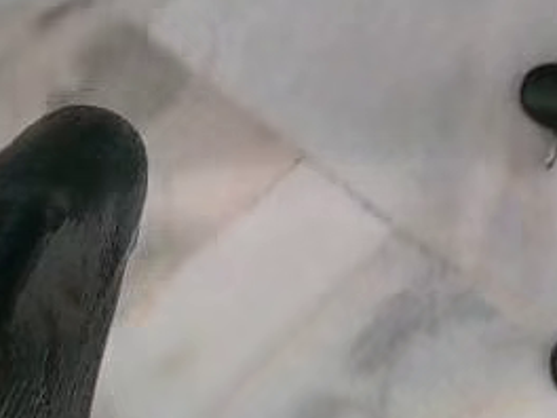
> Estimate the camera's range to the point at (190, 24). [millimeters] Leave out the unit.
847
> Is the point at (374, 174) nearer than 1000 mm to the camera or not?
yes
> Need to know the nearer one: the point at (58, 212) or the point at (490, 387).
point at (58, 212)
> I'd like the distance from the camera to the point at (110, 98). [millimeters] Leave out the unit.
850
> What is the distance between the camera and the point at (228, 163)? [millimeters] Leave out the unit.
816
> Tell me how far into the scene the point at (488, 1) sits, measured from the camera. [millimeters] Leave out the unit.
804
